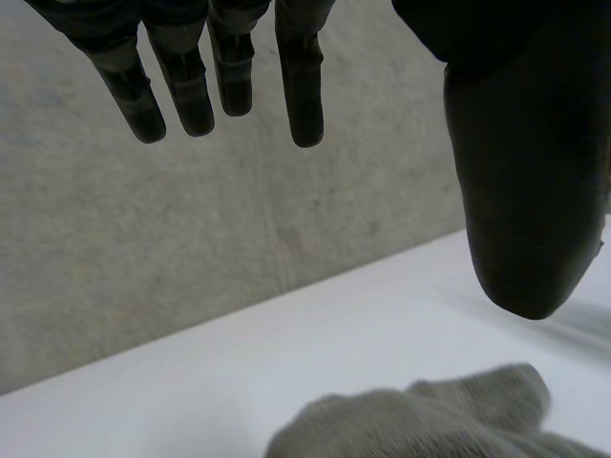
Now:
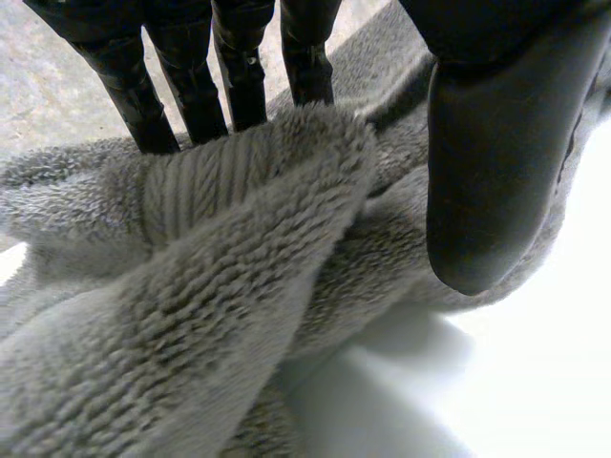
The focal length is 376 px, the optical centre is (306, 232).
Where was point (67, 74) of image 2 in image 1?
[224, 220]
